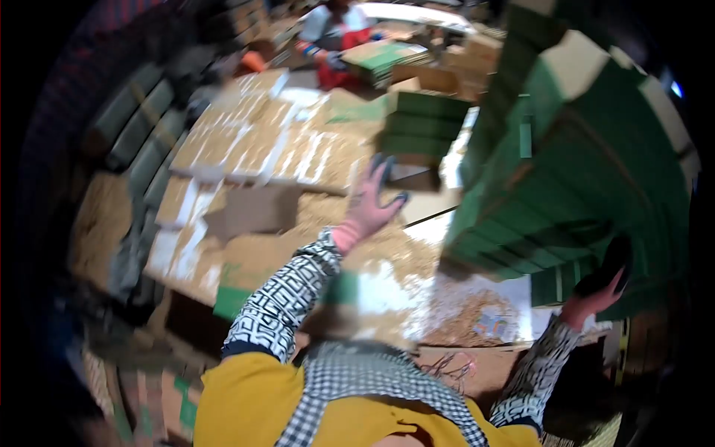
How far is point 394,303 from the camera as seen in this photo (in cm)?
68.1

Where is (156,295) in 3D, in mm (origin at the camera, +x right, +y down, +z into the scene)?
(-1587, 508, 1183)

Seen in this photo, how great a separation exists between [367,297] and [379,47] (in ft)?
3.898

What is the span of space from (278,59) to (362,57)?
8.172 feet

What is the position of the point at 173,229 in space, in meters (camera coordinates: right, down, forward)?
(-0.829, -0.004, 0.763)

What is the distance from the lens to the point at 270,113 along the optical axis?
902 mm

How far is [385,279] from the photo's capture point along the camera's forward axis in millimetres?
704

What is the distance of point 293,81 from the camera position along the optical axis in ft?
5.503

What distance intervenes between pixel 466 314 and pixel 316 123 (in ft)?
3.241

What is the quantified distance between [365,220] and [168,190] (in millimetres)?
962

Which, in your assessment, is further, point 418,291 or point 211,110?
point 211,110

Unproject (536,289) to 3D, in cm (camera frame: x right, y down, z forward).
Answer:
(64.3, 21.8, 62.8)

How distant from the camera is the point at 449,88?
0.699 m

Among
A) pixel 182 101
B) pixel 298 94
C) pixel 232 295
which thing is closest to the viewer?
pixel 232 295

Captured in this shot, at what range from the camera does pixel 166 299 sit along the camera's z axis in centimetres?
126.1

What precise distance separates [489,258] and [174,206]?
1195 mm

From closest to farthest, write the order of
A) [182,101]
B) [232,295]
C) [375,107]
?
[232,295] < [375,107] < [182,101]

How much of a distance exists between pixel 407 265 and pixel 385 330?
21.7cm

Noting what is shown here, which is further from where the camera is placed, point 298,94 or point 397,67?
point 298,94

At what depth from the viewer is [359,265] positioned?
70.8cm

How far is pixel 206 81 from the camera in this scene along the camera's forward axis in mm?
1746

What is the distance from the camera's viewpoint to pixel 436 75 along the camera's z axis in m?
0.663
